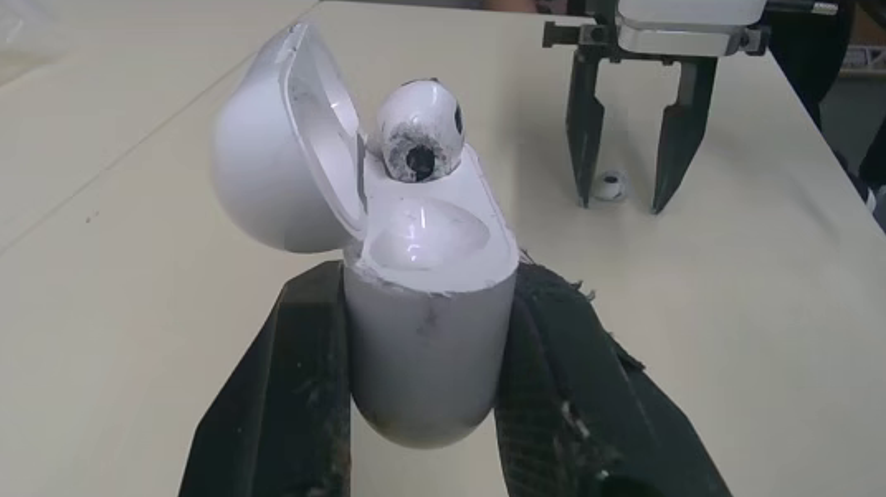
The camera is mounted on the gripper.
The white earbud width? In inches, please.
The white earbud: about 0.4 inches.

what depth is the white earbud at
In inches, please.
Roughly 3.4 inches from the viewpoint.

